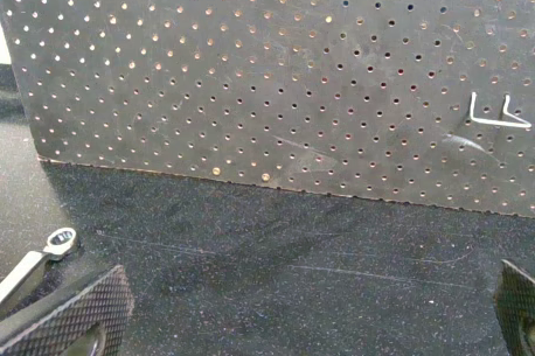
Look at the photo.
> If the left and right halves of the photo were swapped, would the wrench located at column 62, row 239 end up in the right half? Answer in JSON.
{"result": "yes"}
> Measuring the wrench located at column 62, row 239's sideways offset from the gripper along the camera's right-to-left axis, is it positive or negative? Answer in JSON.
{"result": "positive"}
